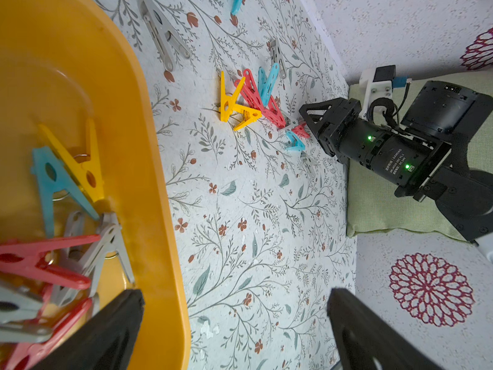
How far must the arm move sideways so the gripper is aligned with the teal clothespin near (53,179)?

122 mm left

Robot self-check: advance 30 mm in gripper direction; still short of the teal clothespin near (53,179)? Answer yes or no.

yes

Where is the teal clothespin near (53,179) vertically relative to where my hand is pointing, in the wrist camera image?

28 mm up

